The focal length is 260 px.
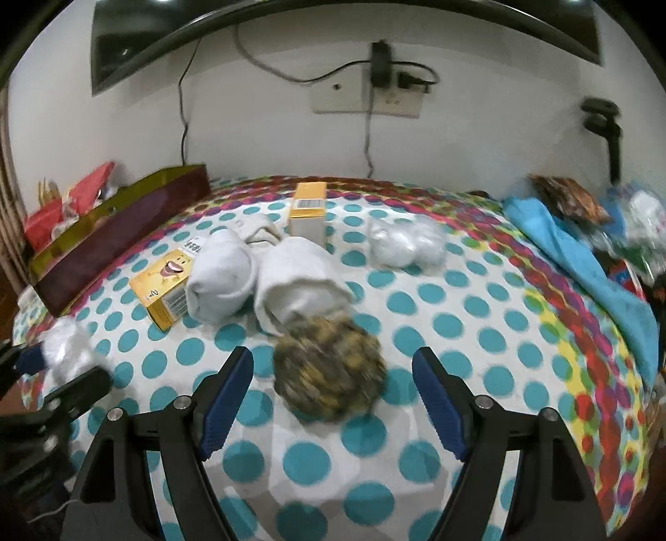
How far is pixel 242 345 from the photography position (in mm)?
165

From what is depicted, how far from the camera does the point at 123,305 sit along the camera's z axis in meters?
0.192

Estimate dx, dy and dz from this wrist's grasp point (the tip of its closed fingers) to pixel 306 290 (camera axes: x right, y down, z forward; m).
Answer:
(-0.016, -0.032, 0.025)

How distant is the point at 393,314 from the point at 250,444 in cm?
12.9

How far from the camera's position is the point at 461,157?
1.131 ft

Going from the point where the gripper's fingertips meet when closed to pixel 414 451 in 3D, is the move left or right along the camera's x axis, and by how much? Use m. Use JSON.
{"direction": "right", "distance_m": 0.042}

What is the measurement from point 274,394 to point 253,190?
341 millimetres

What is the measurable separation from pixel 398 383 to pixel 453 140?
377 millimetres

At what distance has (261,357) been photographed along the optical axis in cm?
15.7

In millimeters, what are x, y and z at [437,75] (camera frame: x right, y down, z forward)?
(157, -311, 266)

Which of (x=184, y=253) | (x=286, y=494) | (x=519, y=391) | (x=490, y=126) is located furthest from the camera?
(x=490, y=126)

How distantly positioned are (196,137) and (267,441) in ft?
1.799

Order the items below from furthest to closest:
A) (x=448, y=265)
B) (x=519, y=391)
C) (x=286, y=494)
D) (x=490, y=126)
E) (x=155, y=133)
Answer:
(x=155, y=133)
(x=490, y=126)
(x=448, y=265)
(x=519, y=391)
(x=286, y=494)

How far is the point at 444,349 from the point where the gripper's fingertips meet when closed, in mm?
79

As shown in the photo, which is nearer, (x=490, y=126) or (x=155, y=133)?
(x=490, y=126)

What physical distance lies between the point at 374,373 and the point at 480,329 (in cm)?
10.7

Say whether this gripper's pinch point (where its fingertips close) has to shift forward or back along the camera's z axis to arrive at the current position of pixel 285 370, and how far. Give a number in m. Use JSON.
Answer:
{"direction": "back", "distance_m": 0.022}

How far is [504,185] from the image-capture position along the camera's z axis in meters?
0.349

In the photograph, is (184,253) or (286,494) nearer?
(286,494)

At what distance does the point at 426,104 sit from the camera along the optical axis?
0.305 meters

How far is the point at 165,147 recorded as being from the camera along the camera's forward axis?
17.24 inches

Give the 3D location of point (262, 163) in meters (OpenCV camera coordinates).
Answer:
(-0.131, -0.225, 0.433)

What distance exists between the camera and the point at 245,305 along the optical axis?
0.193m

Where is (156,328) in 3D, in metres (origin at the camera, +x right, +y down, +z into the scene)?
(-0.145, 0.038, 0.173)

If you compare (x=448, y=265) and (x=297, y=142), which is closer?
(x=448, y=265)

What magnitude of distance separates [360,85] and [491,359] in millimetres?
393

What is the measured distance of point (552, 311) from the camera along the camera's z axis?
0.172 m
